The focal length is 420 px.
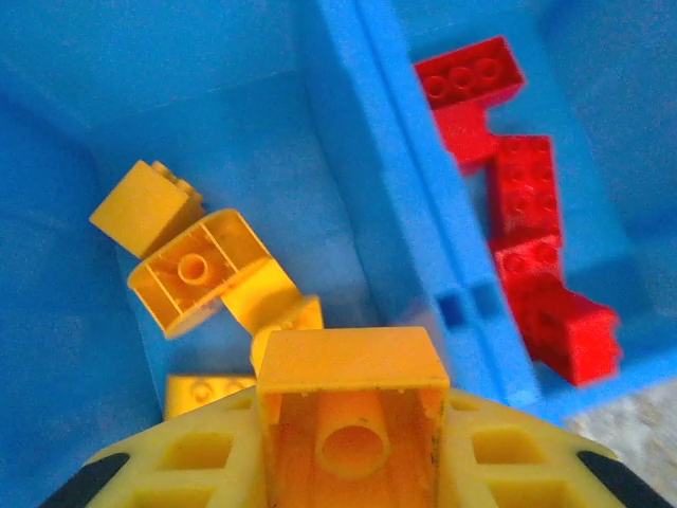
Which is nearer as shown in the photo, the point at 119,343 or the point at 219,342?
the point at 119,343

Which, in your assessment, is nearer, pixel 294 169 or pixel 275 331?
pixel 275 331

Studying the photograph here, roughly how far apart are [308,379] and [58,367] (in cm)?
13.5

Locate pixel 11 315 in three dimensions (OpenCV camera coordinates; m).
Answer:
(-0.114, 0.021, 0.140)

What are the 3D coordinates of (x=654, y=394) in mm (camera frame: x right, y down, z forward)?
(174, 78, 229)

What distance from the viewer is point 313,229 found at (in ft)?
0.77

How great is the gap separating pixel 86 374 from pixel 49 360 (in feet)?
0.07

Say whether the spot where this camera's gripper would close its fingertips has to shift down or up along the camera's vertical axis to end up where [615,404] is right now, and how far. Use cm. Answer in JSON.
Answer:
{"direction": "down", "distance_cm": 4.8}

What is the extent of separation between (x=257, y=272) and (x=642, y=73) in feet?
0.69

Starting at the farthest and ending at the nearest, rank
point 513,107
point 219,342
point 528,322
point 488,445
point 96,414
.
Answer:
point 513,107 > point 219,342 > point 528,322 > point 96,414 > point 488,445

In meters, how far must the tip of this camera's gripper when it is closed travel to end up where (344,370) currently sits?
0.03

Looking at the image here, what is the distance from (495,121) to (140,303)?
228 mm

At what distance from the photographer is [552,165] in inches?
8.73

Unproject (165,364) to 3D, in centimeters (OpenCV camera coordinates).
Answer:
(-9.5, 5.9, 22.0)

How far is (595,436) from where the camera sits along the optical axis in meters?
0.23

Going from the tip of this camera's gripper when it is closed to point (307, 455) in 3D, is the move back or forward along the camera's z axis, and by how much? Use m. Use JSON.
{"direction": "back", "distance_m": 0.018}

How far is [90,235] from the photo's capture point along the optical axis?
0.21 meters

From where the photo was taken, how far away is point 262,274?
196 millimetres

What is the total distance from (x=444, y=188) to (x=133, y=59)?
6.66 inches

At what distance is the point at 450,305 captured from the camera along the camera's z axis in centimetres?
12.2

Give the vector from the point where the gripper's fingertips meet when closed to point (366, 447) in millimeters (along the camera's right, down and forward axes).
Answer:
(3, -1, -21)

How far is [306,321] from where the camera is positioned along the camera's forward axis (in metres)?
0.19

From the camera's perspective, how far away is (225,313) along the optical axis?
0.23 metres

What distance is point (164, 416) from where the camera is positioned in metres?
0.22

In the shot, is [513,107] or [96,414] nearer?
[96,414]

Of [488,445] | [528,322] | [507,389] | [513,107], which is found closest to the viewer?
[488,445]

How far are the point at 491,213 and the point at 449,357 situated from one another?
13.4cm
